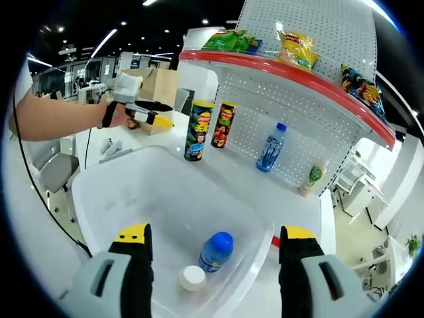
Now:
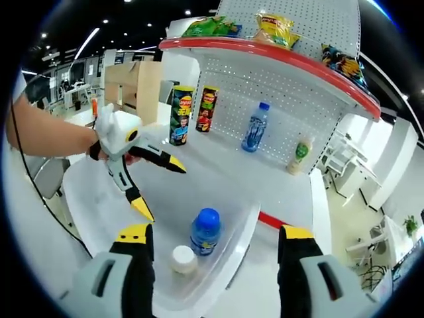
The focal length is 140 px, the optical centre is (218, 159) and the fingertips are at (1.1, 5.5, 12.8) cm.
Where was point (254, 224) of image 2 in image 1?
[267, 248]
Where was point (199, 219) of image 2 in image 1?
[212, 240]
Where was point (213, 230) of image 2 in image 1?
[225, 251]
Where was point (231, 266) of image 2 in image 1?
[242, 289]
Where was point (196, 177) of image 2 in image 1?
[211, 197]
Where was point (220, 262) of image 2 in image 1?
[230, 283]
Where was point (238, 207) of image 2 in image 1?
[250, 228]
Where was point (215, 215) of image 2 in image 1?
[229, 238]
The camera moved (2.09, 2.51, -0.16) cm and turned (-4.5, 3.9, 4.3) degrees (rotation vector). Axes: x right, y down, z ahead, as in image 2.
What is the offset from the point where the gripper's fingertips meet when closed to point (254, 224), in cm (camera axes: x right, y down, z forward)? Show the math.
Same point in image 1: (267, 248)
Lens distortion: too large to triangulate
Depth ≈ 22.9 cm
Right of the camera ≈ 6.4 cm
Down from the camera ≈ 11.8 cm
Offset = (right, down, depth) - fingertips = (6.4, 11.8, 22.9) - (1.1, 5.5, 12.8) = (5.3, 6.3, 10.1) cm
Between the fingers? no
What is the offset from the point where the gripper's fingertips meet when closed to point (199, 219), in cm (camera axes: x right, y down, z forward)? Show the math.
Same point in image 1: (212, 240)
Lens distortion: too large to triangulate
Depth ≈ 24.1 cm
Right of the camera ≈ -3.5 cm
Down from the camera ≈ 11.2 cm
Offset = (right, down, depth) - fingertips = (-3.5, 11.2, 24.1) - (1.1, 5.5, 12.8) = (-4.6, 5.7, 11.3) cm
Between the fingers? no
